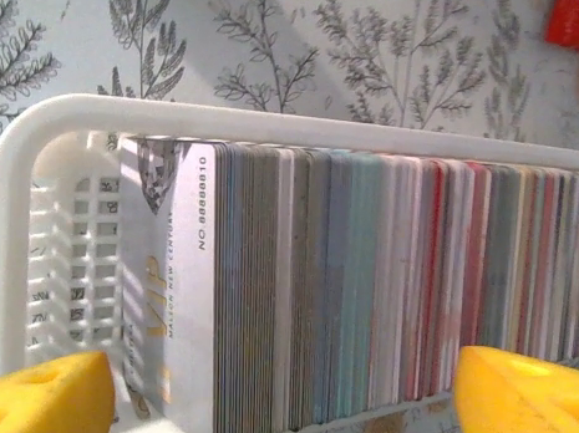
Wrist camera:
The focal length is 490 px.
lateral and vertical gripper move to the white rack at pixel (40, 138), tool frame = 6 centimetres to the left and 3 centimetres up.
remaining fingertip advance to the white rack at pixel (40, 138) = 4 centimetres.
